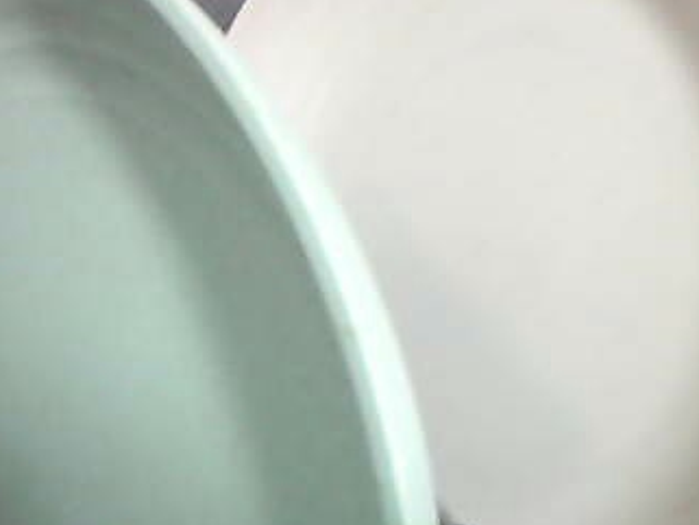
The distance from the camera to the spot at column 608, row 175 is 9.3 inches.
The distance between the lens and the spot at column 266, row 66 is 11.0 inches.
Of the spot at column 556, row 519 and the spot at column 7, row 31, nearest the camera position is the spot at column 7, row 31.
The spot at column 403, row 242 has a depth from the camera of 10.6 inches.
Of the spot at column 16, row 64 and the spot at column 597, row 362, the one with the larger depth is the spot at column 597, row 362.
